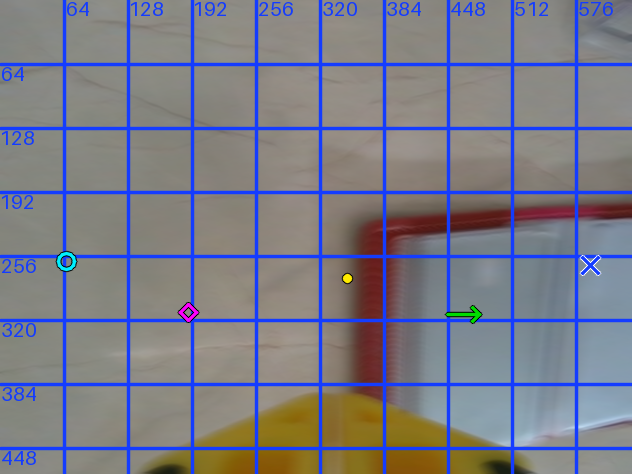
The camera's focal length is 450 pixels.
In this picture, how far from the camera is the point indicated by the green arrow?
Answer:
I'd say 162 mm.
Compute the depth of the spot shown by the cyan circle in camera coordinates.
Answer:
About 131 mm from the camera.
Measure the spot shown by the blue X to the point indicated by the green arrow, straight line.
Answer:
Roughly 52 mm in a straight line.
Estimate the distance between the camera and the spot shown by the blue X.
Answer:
Its depth is about 172 mm.
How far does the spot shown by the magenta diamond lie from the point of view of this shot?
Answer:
That's 144 mm.
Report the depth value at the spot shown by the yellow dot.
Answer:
155 mm from the camera.
